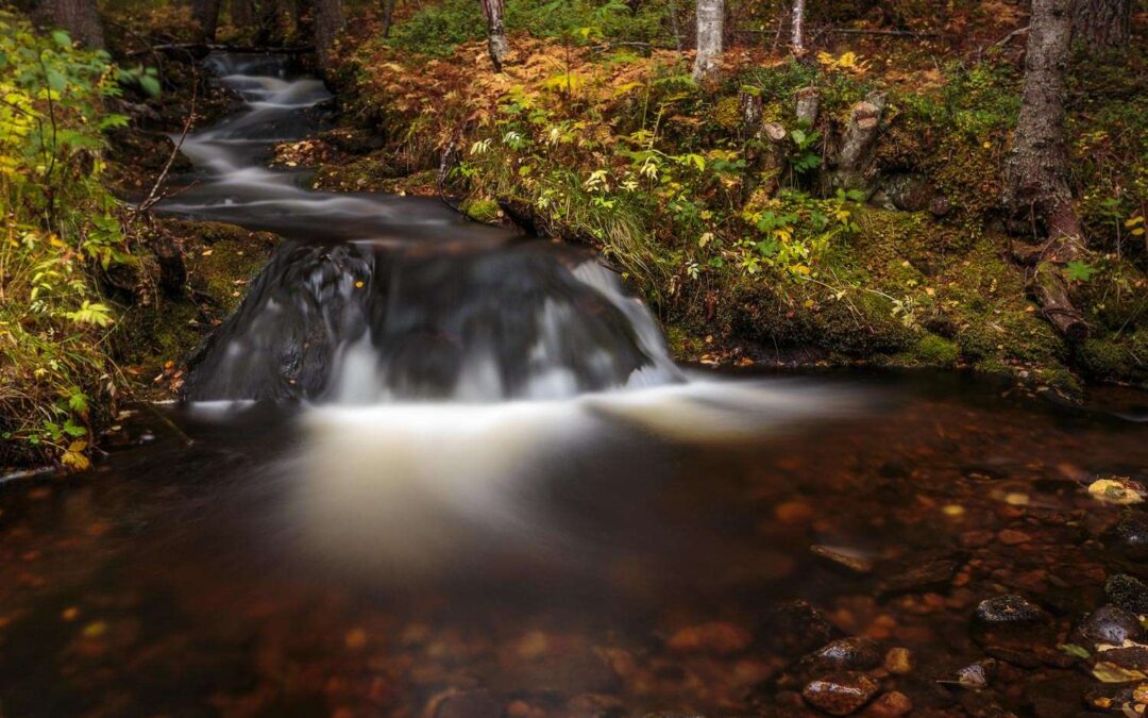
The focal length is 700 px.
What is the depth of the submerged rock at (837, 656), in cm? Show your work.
Edges: (804, 657), (882, 656)
True size ~ 28.9 cm
Size in pixels = sqrt((882 - 804)**2 + (657 - 656)**2) = 78 px
Depth = focal length * true size / size in pixels = 700 * 28.9 / 78 = 259.4 cm
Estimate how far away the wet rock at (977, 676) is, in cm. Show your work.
Edges: (955, 674), (989, 674)
True size ~ 11.9 cm
Size in pixels = 989 - 955 = 34 px
Depth = focal length * true size / size in pixels = 700 * 11.9 / 34 = 245.0 cm
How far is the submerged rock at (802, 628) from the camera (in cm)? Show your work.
Edges: (764, 631), (840, 631)
True size ~ 30.7 cm
Size in pixels = 840 - 764 = 76 px
Depth = focal length * true size / size in pixels = 700 * 30.7 / 76 = 282.8 cm
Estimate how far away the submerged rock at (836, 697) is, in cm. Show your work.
Edges: (806, 703), (878, 683)
True size ~ 26.1 cm
Size in pixels = sqrt((878 - 806)**2 + (703 - 683)**2) = 75 px
Depth = focal length * true size / size in pixels = 700 * 26.1 / 75 = 243.6 cm
